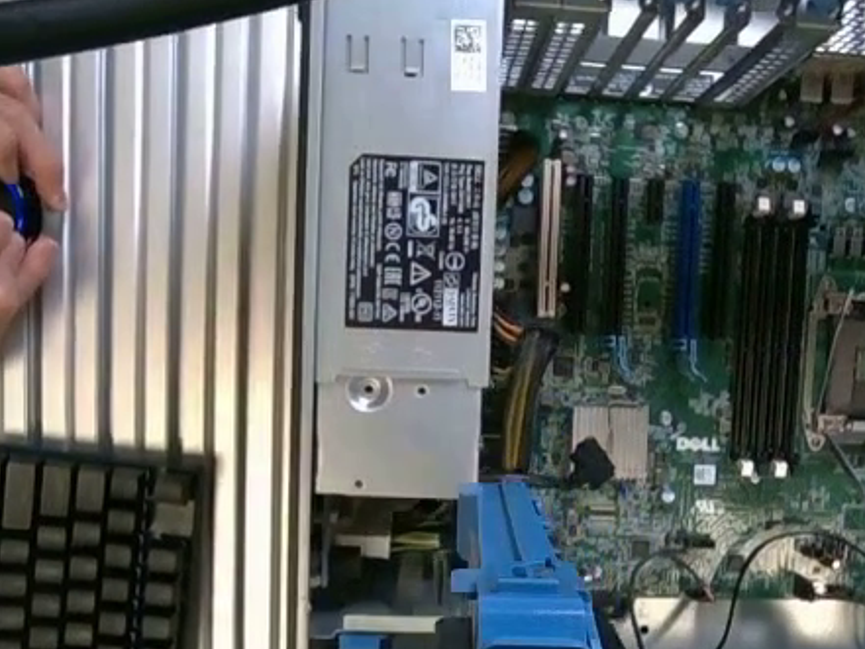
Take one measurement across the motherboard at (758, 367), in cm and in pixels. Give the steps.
Physical size ~ 29.2 cm
Opposite edges: (754, 595), (764, 103)
Apparent size = sqrt((764 - 754)**2 + (595 - 103)**2) = 492 px
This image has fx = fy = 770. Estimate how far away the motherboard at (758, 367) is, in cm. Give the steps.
Depth = focal length * physical size / apparent size = 770 * 29.2 / 492 = 45.7 cm
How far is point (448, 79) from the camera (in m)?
0.288
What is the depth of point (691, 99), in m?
0.434
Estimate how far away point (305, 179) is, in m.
0.289
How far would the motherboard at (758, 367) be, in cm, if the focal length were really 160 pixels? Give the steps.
Depth = focal length * physical size / apparent size = 160 * 29.2 / 492 = 9.5 cm
